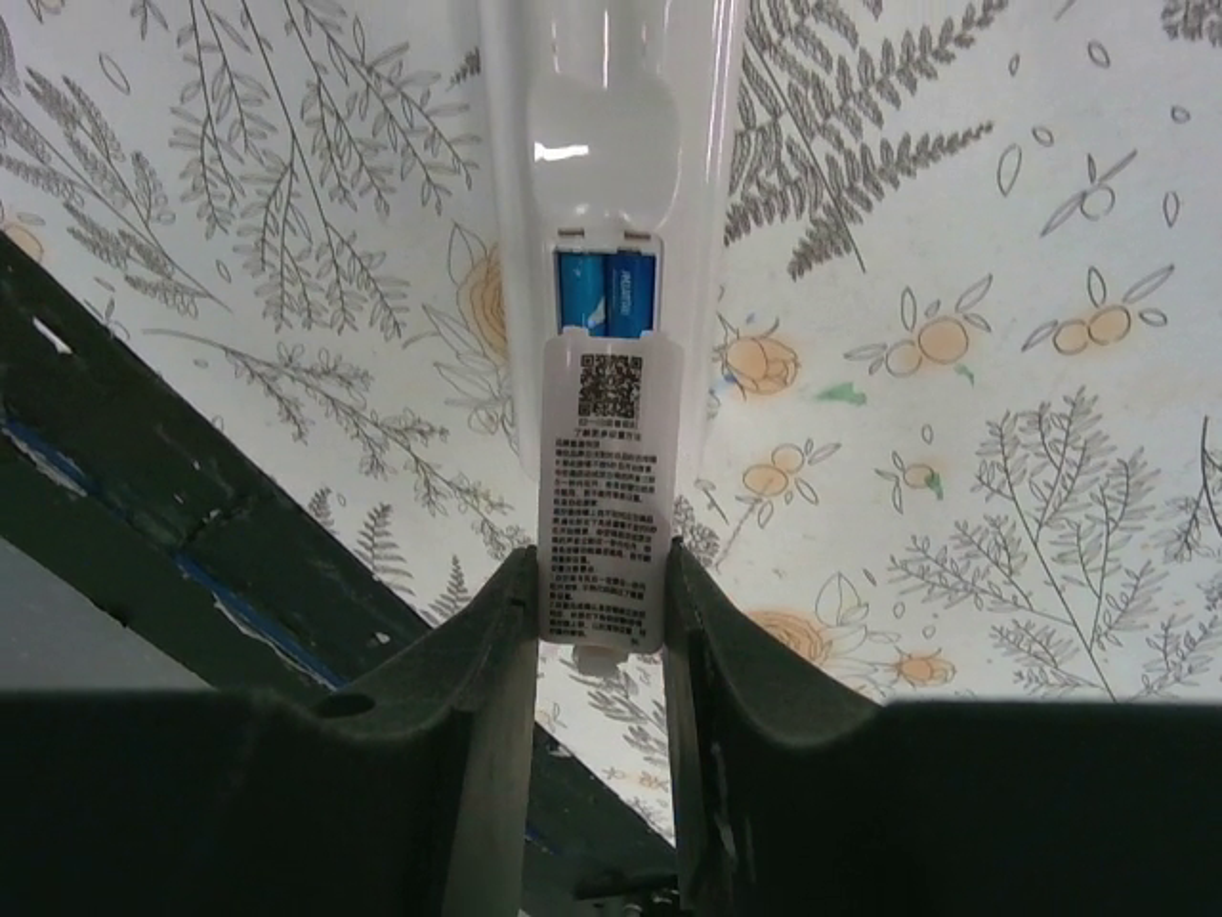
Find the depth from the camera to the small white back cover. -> approximately 12.5 centimeters
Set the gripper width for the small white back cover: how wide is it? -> approximately 2.3 centimeters
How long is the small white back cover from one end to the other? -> approximately 5.5 centimeters
